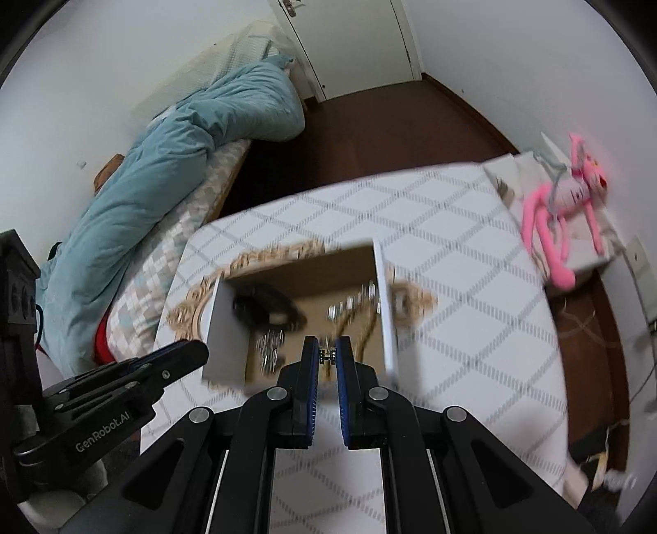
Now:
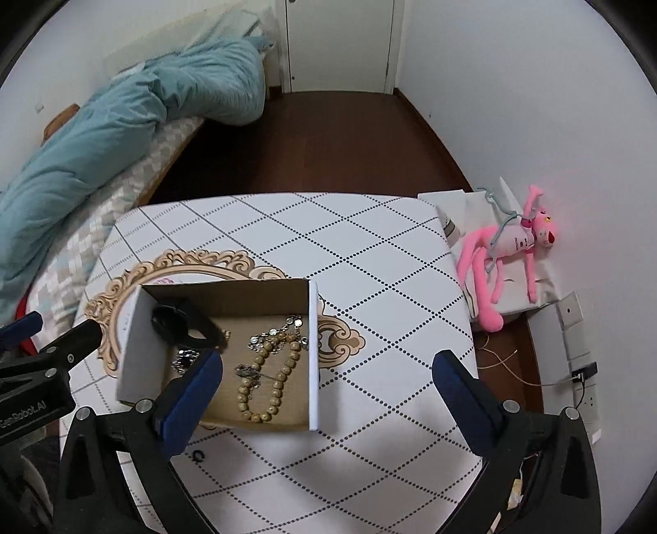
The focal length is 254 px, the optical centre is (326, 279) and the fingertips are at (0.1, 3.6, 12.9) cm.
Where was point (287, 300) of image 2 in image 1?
[359, 269]
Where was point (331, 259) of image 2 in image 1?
[395, 233]
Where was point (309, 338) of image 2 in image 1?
[381, 300]
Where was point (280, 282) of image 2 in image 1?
[350, 252]
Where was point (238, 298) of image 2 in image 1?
[312, 275]
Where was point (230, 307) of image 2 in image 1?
[305, 286]
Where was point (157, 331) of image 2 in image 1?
[238, 318]
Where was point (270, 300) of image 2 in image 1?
[342, 272]
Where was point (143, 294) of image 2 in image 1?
[223, 287]
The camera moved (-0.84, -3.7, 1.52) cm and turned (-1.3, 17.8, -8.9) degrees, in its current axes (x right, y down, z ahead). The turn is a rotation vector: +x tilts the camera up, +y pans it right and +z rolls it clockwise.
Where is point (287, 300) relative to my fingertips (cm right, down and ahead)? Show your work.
In image 1: (359, 269)
Lens distortion: small
With the camera's turn undone = (359, 269) rotated by (1.3, -17.8, 8.9) degrees = (281, 262)
Parallax in y = 262 − 300 = -38 px
Pixels from centre = 262 − 279 = -17 px
Depth = (focal length × move down − pixels from centre × move ahead) / parallax = (254 × (-3.7) − (-17) × 1.52) / (-38) = (-939.8 − (-25.84)) / (-38) = -913.96 / (-38) = 24.1 cm
Right of the camera = (x − centre x) × depth / focal length = (287 − 326) × 24.1 / 254 = -3.7 cm
Down from the camera = (y − centre y) × depth / focal length = (300 − 279) × 24.1 / 254 = 2.0 cm
From the fingertips = (right, down, depth) − fingertips = (-3.7, 2.0, 24.1) − (0.1, 3.6, 12.9) = (-3.8, -1.6, 11.2) cm
Would the fingertips close on that exact spot? no
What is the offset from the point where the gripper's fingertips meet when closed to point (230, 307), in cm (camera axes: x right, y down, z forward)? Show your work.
In image 1: (305, 286)
Lens distortion: small
With the camera's turn undone = (305, 286) rotated by (1.3, -17.8, 8.9) degrees = (221, 270)
Parallax in y = 270 − 307 = -37 px
Pixels from centre = 270 − 279 = -9 px
Depth = (focal length × move down − pixels from centre × move ahead) / parallax = (254 × (-3.7) − (-9) × 1.52) / (-37) = (-939.8 − (-13.68)) / (-37) = -926.12 / (-37) = 25.0 cm
Right of the camera ≈ -10.1 cm
Down from the camera ≈ 2.9 cm
From the fingertips = (right, down, depth) − fingertips = (-10.1, 2.9, 25.0) − (0.1, 3.6, 12.9) = (-10.2, -0.7, 12.1) cm
Would the fingertips close on that exact spot? no
